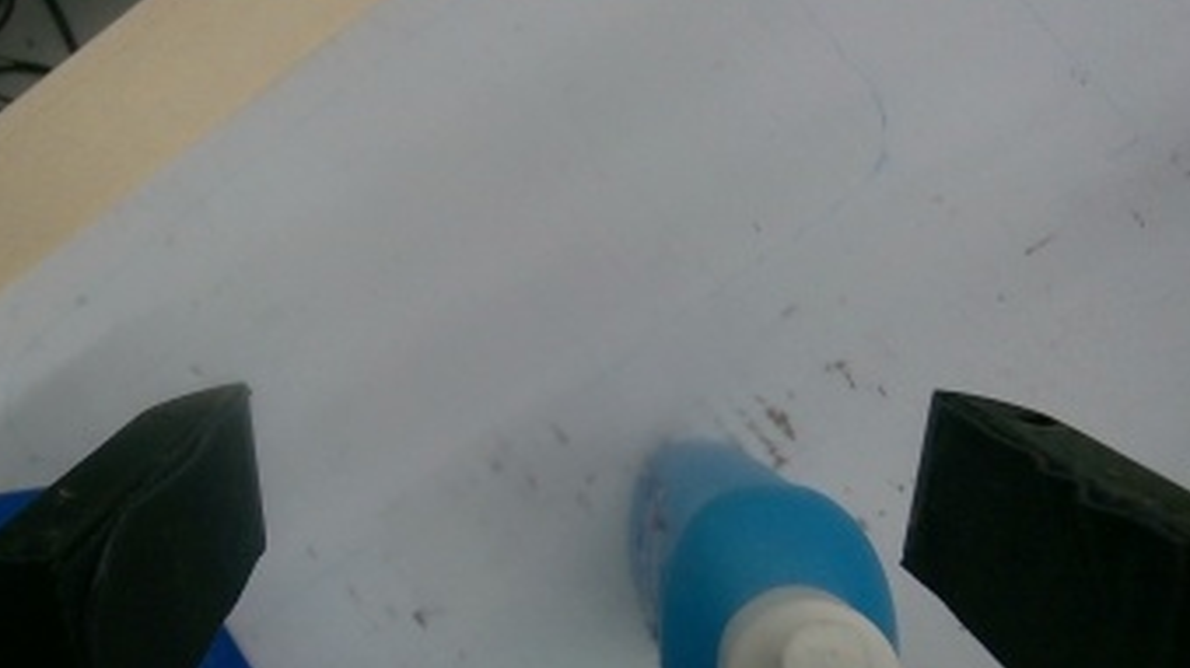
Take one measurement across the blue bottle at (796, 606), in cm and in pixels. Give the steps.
Actual size: about 5.1 cm
Endpoints: (660, 639), (888, 585)
Apparent size = sqrt((888 - 660)^2 + (639 - 585)^2) = 234 px
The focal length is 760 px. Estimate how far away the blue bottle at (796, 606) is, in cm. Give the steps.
Distance from the camera = focal length * actual size / apparent size = 760 * 5.1 / 234 = 16.6 cm
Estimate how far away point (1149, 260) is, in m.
0.312
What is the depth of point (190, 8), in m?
0.377
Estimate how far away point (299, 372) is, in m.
0.351
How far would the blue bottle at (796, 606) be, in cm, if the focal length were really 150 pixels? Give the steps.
Distance from the camera = focal length * actual size / apparent size = 150 * 5.1 / 234 = 3.3 cm
